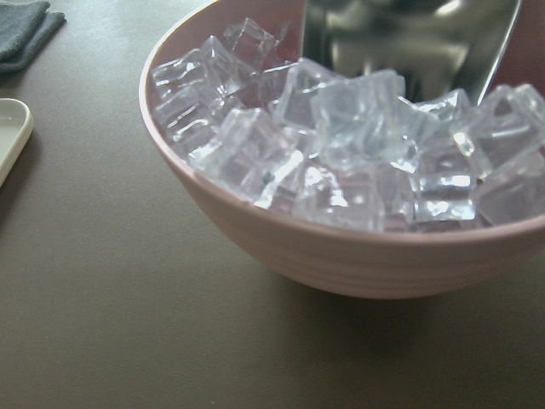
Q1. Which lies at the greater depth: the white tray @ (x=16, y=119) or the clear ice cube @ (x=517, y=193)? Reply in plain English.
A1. That's the white tray.

